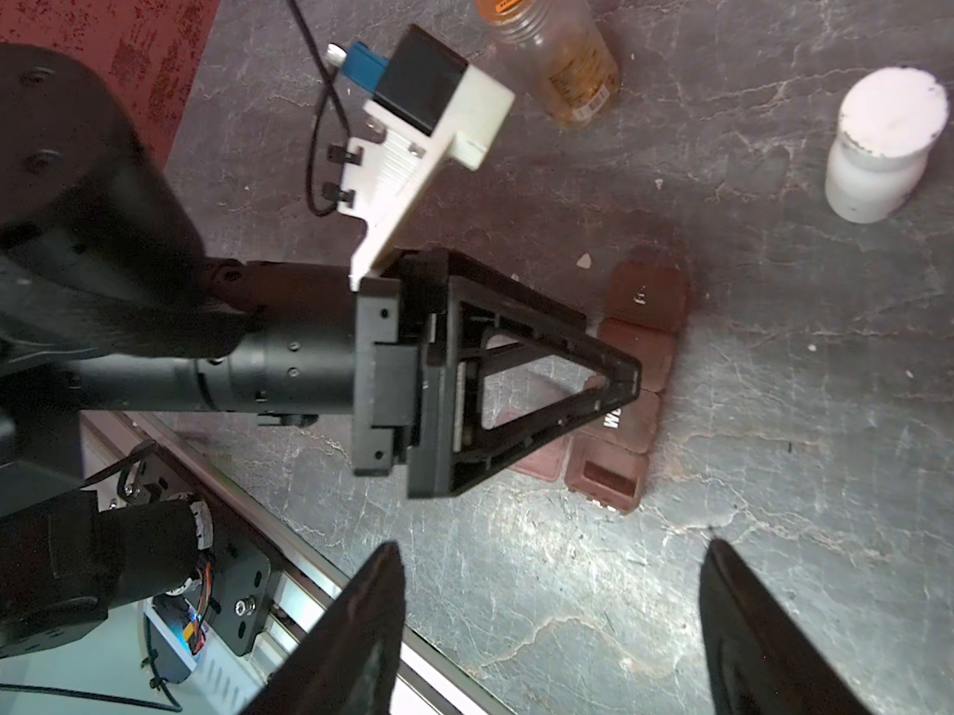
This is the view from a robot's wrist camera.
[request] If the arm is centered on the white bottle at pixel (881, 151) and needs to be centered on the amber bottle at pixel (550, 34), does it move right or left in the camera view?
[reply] Left
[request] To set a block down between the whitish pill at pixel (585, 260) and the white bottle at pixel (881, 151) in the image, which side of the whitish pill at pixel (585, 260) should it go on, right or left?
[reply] Right
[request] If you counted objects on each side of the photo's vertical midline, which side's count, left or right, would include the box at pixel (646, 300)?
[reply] Right
